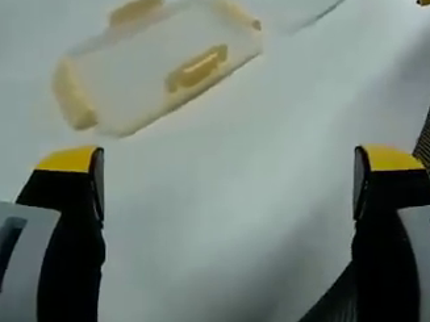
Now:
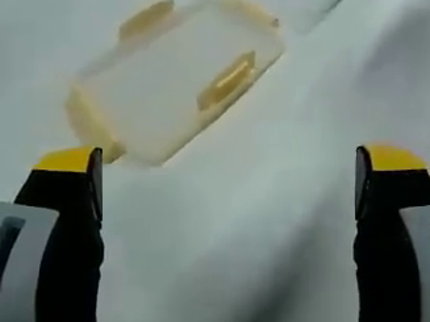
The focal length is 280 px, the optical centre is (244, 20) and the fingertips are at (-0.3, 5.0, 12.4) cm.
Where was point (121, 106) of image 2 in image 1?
[102, 83]
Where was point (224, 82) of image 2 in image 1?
[191, 69]
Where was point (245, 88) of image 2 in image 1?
[217, 79]
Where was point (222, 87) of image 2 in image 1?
[190, 73]
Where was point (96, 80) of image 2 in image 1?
[83, 60]
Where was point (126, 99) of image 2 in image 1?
[107, 77]
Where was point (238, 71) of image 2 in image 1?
[207, 61]
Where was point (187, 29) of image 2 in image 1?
[173, 23]
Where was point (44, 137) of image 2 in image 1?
[30, 103]
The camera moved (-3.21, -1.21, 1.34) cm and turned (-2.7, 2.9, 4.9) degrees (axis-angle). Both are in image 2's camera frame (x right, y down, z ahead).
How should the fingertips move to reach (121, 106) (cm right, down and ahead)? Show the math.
Match in image 1: (102, 83)
Lens distortion: too large to triangulate
Estimated depth ≈ 19.6 cm
Right of the camera ≈ -9.6 cm
Down from the camera ≈ 6.7 cm
Offset = (right, down, depth) − fingertips = (-9.6, 6.7, 19.6) − (-0.3, 5.0, 12.4) = (-9.3, 1.7, 7.2) cm
Would the fingertips close on that exact spot? no
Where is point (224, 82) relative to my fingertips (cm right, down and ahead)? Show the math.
Match in image 1: (191, 69)
Lens distortion: small
With the camera's turn undone = (191, 69) rotated by (2.7, -2.9, -4.9) degrees = (180, 61)
Parallax in x = 180 − 224 = -44 px
Pixels from centre = 180 − 244 = -64 px
Depth = (focal length × move right − pixels from centre × move ahead) / parallax = (280 × (-3.21) − (-64) × 1.34) / (-44) = (-898.8 − (-85.76)) / (-44) = -813.04 / (-44) = 18.5 cm
Right of the camera = (x − centre x) × depth / focal length = (224 − 244) × 18.5 / 280 = -1.3 cm
Down from the camera = (y − centre y) × depth / focal length = (82 − 20) × 18.5 / 280 = 4.1 cm
Offset = (right, down, depth) − fingertips = (-1.3, 4.1, 18.5) − (-0.3, 5.0, 12.4) = (-1.0, -0.9, 6.1) cm
Would the fingertips close on that exact spot? no
